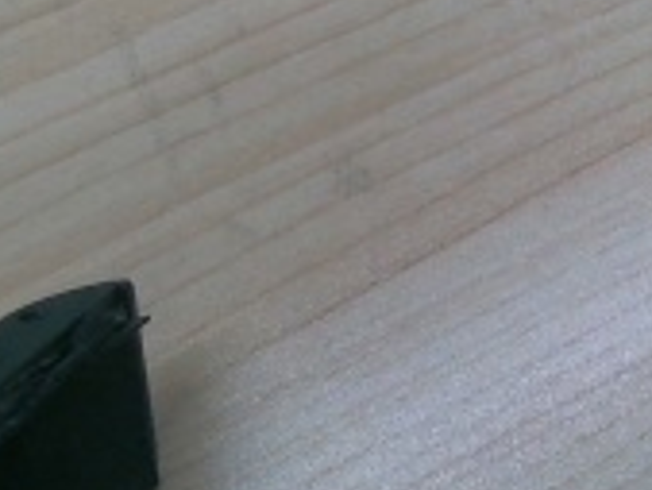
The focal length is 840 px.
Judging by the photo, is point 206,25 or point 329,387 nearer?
point 329,387

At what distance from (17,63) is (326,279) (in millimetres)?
60

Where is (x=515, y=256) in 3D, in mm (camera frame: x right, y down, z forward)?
(24, 1, 105)

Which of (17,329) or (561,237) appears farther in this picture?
(561,237)

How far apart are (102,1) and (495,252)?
2.89 inches

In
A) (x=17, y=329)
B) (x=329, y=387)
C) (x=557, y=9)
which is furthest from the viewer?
(x=557, y=9)

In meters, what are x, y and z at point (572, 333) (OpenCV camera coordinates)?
(0.030, 0.011, 0.099)

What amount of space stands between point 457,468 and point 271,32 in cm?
7.0

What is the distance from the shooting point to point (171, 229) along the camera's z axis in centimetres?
11.6

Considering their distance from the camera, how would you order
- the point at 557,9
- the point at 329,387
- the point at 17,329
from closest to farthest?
1. the point at 17,329
2. the point at 329,387
3. the point at 557,9

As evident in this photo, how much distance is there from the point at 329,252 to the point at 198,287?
17 millimetres

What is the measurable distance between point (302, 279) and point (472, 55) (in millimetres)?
42

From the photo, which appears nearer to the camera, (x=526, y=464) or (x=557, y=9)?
(x=526, y=464)

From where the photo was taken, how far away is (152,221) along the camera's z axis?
11.7 centimetres

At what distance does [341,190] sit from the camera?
114 millimetres

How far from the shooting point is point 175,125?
0.123 metres

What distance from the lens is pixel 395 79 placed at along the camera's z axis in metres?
0.121

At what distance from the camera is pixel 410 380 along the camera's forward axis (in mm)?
100

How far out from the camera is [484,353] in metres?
0.100

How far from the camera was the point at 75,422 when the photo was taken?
75mm

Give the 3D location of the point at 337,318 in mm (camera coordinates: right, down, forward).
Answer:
(2, 9, 106)

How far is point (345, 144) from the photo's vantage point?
0.117m
